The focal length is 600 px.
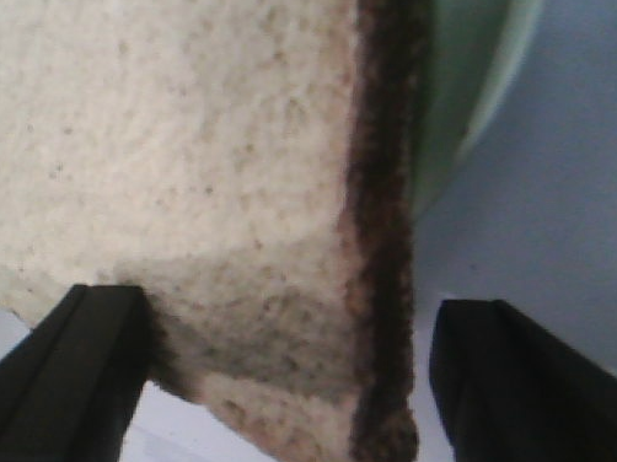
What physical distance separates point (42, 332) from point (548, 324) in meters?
0.094

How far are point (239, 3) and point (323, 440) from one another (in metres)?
0.071

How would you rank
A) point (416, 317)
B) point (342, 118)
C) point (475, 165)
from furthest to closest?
1. point (416, 317)
2. point (475, 165)
3. point (342, 118)

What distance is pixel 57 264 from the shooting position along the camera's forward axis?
0.132 m

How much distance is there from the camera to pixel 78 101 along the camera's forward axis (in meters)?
0.110

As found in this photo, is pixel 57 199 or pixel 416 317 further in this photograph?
pixel 416 317

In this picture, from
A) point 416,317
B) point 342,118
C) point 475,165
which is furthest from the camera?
point 416,317

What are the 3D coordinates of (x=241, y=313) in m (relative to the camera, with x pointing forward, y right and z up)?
(0.103, -0.011, -0.014)

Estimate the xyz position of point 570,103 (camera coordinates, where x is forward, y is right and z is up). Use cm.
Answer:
(9.9, 4.2, 2.1)

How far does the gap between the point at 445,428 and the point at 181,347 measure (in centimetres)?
4.9

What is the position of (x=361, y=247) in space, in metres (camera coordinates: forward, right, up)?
(0.089, 0.008, -0.002)

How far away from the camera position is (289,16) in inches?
3.24

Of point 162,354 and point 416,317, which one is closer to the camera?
point 162,354

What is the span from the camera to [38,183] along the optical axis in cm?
12.5

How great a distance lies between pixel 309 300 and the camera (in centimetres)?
9.5

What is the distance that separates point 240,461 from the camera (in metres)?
0.228

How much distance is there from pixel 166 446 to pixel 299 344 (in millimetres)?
179

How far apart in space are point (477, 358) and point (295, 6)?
0.193 ft

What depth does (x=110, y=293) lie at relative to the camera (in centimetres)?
10.5

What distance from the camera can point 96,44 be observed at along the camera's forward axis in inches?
4.01

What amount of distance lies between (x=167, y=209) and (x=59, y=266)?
0.136ft

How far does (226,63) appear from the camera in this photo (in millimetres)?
89

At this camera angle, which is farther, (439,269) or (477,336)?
(439,269)
